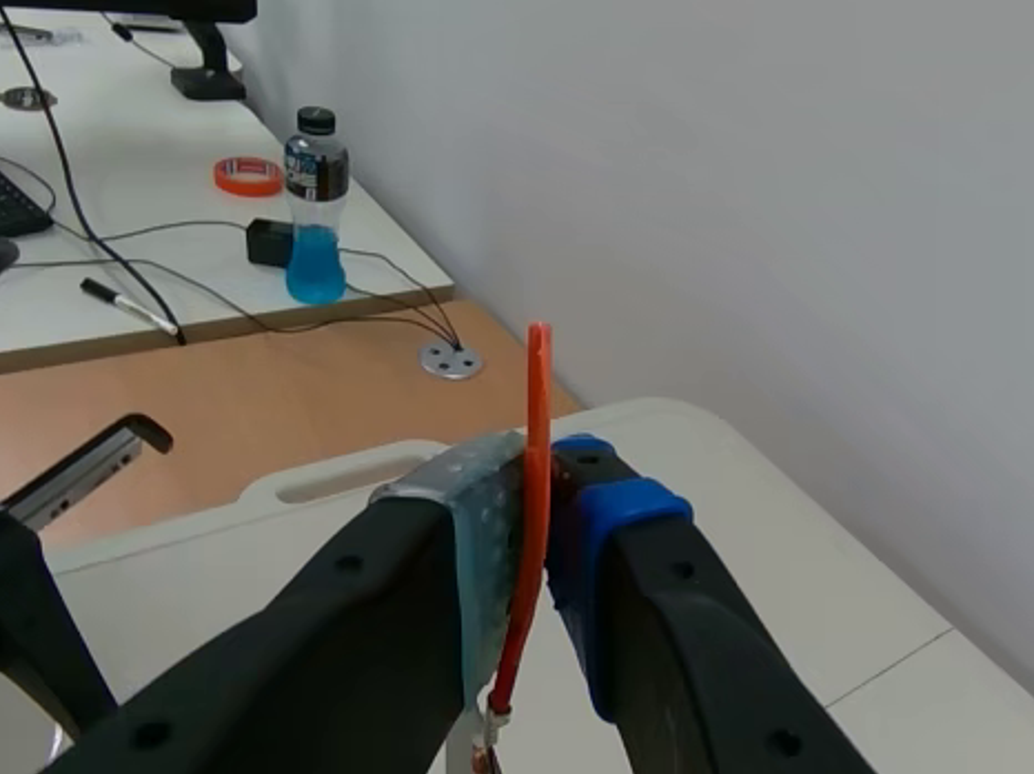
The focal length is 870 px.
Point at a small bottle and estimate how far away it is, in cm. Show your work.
Position in the image: (318, 165)
Endpoints: (316, 107), (319, 302)
Size in pixels = sqrt((319 - 316)^2 + (302 - 107)^2) = 195 px
True size: about 22.2 cm
Depth = focal length * true size / size in pixels = 870 * 22.2 / 195 = 99.0 cm
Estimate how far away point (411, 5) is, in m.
1.072
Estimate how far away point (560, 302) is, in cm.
99.2
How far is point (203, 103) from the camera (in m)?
1.382
